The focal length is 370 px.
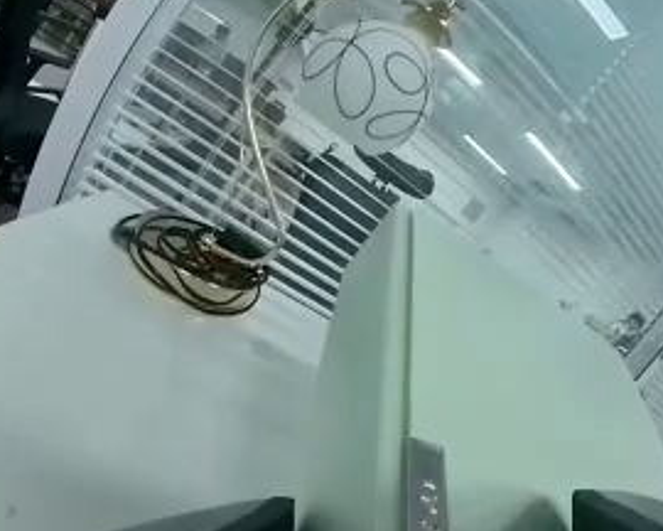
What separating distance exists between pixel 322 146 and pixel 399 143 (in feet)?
0.508

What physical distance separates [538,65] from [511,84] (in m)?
0.054

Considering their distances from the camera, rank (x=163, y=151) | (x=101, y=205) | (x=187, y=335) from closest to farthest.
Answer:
1. (x=187, y=335)
2. (x=101, y=205)
3. (x=163, y=151)

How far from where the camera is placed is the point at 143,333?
29.3 cm

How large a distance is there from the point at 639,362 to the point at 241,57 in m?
0.902

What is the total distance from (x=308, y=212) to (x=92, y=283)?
27.9cm

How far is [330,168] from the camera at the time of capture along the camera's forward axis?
494 millimetres

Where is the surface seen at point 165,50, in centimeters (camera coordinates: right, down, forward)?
(-21.6, -26.8, 45.0)

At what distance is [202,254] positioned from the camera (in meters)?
0.392

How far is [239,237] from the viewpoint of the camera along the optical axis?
455mm

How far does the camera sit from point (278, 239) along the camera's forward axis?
0.404 m

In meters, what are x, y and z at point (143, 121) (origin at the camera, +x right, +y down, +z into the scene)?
(-0.245, -0.185, 0.475)

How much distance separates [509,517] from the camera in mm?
64

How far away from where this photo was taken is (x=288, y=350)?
1.290 ft

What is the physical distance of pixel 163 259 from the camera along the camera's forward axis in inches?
14.01

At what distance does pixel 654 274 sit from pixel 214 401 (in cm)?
76.0

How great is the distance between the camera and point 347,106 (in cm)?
31.8

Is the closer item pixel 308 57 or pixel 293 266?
pixel 308 57

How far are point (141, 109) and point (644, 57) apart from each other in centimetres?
73.4

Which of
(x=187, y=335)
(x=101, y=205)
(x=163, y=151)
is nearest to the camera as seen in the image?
(x=187, y=335)

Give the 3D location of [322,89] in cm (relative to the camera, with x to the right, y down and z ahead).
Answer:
(-1.2, -15.3, 32.1)

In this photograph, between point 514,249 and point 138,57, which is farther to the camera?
point 514,249
